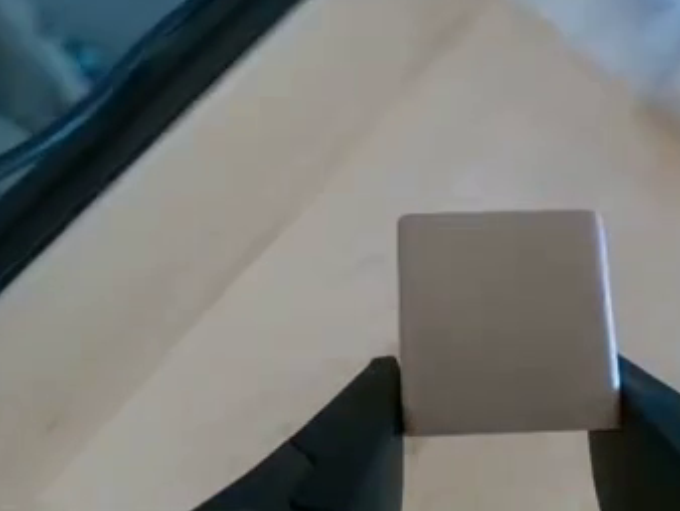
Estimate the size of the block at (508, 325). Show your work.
Real size ≈ 3.0 cm
Edge pixels: (505, 212), (511, 431)
Apparent size = √((511 - 505)² + (431 - 212)²) = 219 px
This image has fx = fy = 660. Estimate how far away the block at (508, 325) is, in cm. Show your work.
Distance = focal length · real size / apparent size = 660 · 3.0 / 219 = 9.0 cm
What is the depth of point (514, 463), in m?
0.218
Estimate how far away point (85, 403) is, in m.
0.199
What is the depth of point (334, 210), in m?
0.225
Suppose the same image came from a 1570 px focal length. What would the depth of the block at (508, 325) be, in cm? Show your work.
Distance = focal length · real size / apparent size = 1570 · 3.0 / 219 = 21.5 cm
